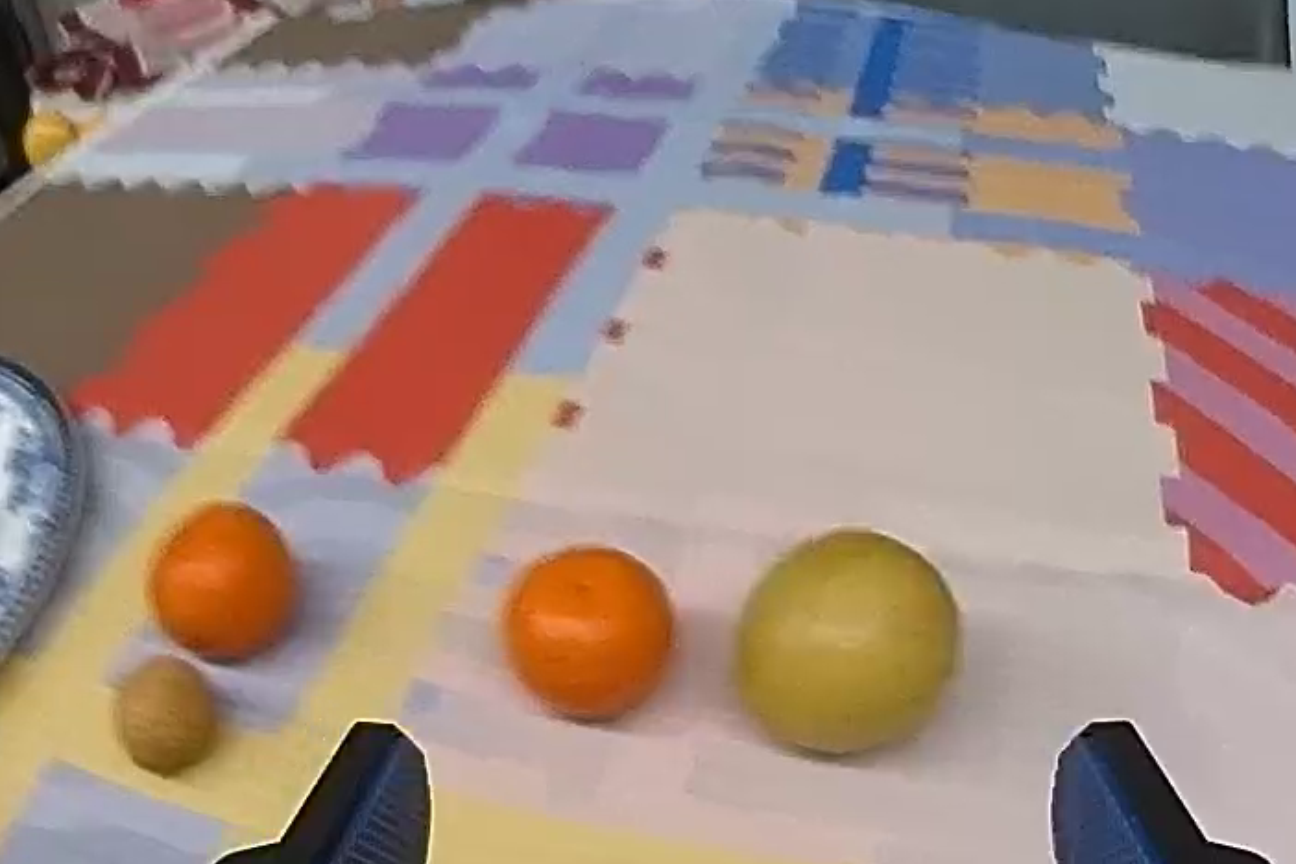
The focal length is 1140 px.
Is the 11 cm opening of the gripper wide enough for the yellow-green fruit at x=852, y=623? Yes
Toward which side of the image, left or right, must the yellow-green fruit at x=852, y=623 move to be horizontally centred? Left
